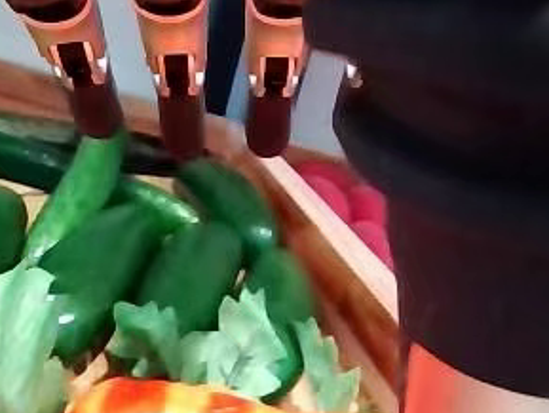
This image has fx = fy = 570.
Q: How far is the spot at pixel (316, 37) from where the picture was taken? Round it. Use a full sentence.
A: The spot at pixel (316, 37) has a depth from the camera of 7 cm.
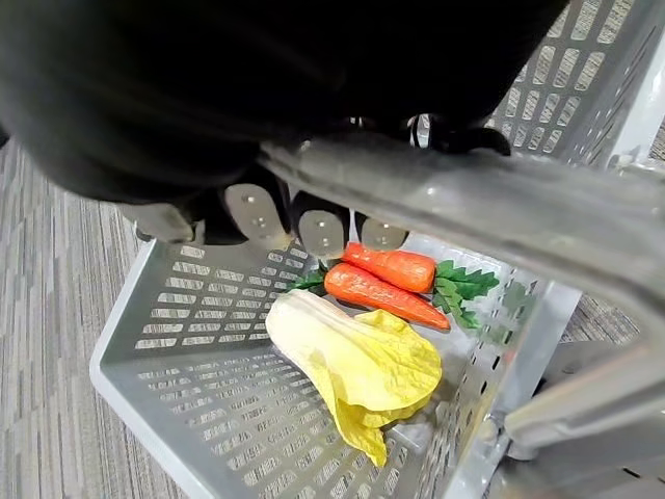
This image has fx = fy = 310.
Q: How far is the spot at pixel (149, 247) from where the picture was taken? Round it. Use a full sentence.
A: The spot at pixel (149, 247) has a depth from the camera of 24 cm.
